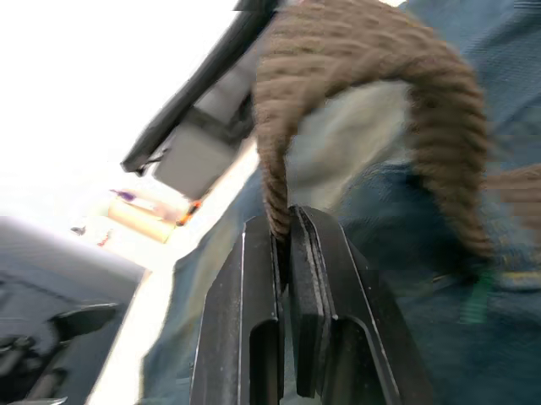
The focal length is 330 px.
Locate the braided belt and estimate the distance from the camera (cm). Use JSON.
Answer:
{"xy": [363, 77], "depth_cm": 6.5}

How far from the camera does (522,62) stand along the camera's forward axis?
0.157 meters

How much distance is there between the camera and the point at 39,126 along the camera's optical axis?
842 millimetres

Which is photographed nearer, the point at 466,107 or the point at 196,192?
the point at 466,107

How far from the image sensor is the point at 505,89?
157mm

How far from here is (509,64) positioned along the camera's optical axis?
0.163 meters

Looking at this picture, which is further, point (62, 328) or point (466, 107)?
point (62, 328)

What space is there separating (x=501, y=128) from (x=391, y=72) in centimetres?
11.3

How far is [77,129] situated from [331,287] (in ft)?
3.081

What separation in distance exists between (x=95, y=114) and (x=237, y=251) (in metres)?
0.879

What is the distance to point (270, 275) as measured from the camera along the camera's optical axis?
0.213 feet

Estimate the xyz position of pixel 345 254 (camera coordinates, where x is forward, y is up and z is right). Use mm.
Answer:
(69, -11, 16)

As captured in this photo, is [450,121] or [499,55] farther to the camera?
[499,55]

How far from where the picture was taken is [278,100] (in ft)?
0.230

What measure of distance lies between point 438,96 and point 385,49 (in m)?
0.017

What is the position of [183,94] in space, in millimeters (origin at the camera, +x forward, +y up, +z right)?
(676, 215, -178)

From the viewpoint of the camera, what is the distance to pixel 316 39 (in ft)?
0.225

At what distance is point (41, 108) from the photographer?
2.695 ft
